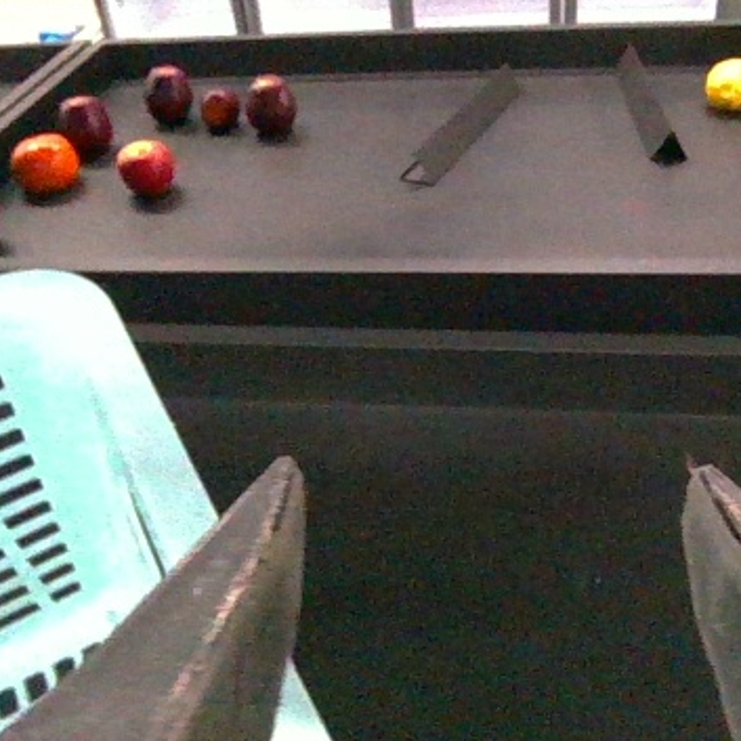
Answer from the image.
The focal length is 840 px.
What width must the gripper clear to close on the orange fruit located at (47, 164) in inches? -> about 3.5 inches
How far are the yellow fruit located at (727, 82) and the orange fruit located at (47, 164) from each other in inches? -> about 37.3 inches
